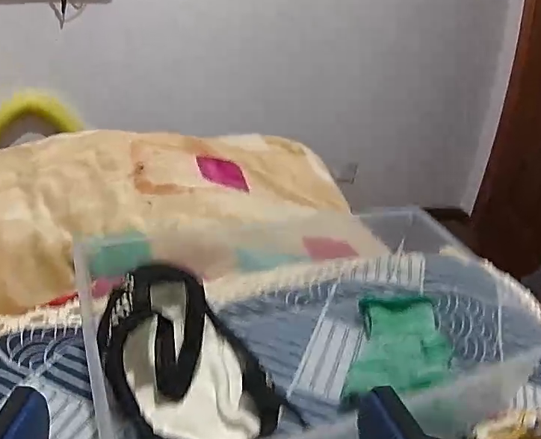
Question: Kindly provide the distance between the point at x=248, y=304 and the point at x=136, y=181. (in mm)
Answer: approx 413 mm

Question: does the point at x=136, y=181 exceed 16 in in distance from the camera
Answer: Yep.

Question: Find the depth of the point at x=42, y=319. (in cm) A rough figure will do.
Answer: Its depth is about 29 cm.

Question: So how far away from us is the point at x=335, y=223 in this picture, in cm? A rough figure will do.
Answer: Estimated at 33 cm.

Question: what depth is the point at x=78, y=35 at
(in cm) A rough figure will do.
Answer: I'd estimate 126 cm.

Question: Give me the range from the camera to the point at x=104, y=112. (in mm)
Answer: About 1419 mm.

